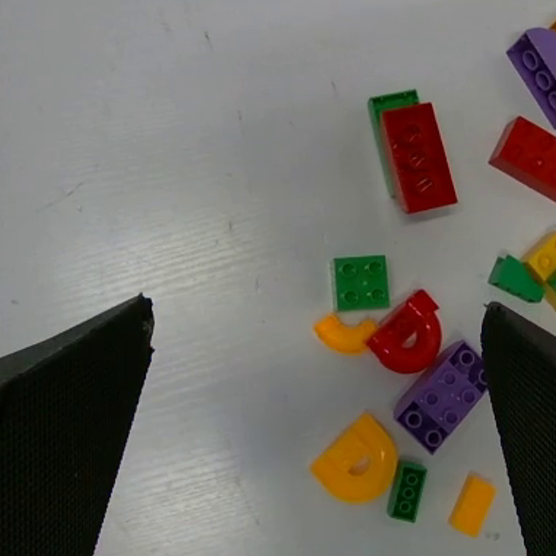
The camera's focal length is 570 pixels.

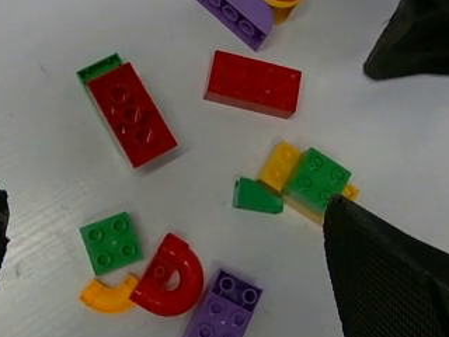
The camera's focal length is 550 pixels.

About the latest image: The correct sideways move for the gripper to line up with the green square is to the left.
